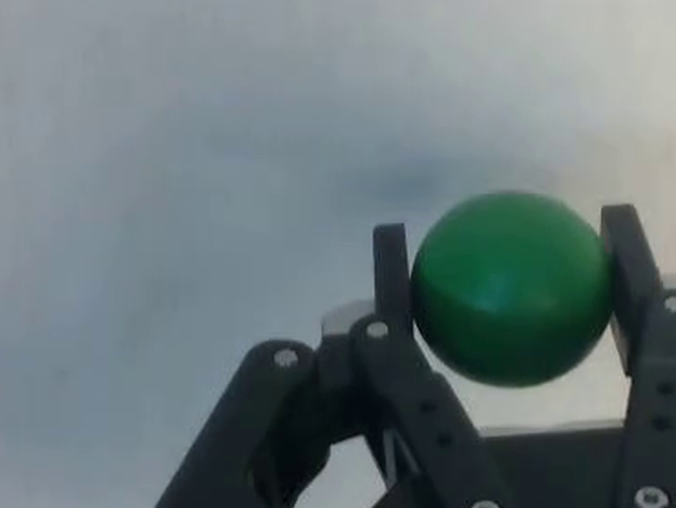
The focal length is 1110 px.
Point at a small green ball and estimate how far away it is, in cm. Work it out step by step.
Pixel: (510, 284)
Edges: (512, 192), (512, 386)
Apparent span = 386 - 192 = 194 px
True span ≈ 3.5 cm
Depth = focal length · true span / apparent span = 1110 · 3.5 / 194 = 20.0 cm
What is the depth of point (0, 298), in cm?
34.5
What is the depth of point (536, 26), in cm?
26.6
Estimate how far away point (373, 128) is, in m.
0.289
